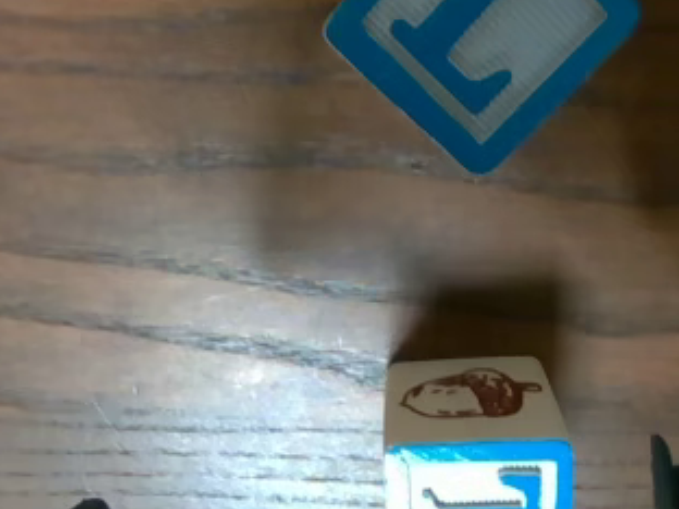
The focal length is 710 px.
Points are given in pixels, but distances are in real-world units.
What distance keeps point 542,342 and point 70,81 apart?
0.10 m

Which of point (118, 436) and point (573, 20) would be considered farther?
point (118, 436)

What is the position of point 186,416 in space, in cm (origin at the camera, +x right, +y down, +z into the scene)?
(-3.1, 3.4, 14.6)

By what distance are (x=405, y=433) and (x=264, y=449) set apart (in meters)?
0.04

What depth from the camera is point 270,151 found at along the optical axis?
0.422 feet

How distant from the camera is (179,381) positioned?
14.4 centimetres

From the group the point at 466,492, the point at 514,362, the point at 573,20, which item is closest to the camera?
the point at 573,20

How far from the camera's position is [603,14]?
0.09 metres

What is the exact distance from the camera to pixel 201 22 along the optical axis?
0.405ft

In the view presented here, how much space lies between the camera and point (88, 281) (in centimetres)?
13.9

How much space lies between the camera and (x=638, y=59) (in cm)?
11.9

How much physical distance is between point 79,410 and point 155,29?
78mm

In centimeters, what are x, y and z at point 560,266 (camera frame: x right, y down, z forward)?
(4.1, 0.2, 13.0)

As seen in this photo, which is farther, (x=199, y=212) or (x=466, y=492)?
(x=199, y=212)

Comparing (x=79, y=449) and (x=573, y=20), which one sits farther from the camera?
(x=79, y=449)

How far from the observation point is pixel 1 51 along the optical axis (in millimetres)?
128

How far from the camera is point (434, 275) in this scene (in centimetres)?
13.3

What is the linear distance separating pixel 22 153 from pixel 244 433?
0.227 feet

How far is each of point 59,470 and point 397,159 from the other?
0.323 feet

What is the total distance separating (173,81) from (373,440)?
0.08 m

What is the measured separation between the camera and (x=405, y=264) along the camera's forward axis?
0.13 meters

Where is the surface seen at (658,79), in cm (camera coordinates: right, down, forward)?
(5.4, -3.0, 11.9)

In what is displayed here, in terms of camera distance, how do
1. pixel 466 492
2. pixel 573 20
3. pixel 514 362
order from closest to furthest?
pixel 573 20
pixel 466 492
pixel 514 362
